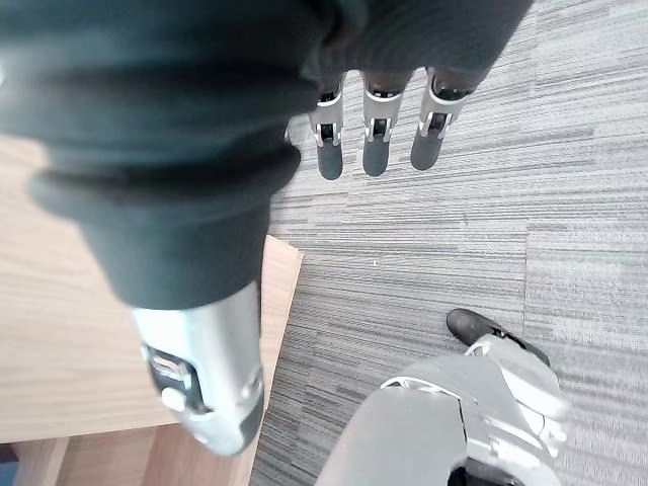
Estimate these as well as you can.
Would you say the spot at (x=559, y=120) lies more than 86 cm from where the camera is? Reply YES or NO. NO
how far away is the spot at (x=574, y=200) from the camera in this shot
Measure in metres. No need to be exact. 0.56 m or so.
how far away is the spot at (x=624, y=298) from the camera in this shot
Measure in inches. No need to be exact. It's about 20 in away.
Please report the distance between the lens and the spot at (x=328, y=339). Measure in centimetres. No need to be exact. That's 75 cm.
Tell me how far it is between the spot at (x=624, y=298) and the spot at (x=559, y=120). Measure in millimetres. I get 342 mm.
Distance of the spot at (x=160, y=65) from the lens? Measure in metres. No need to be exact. Approximately 0.04 m.
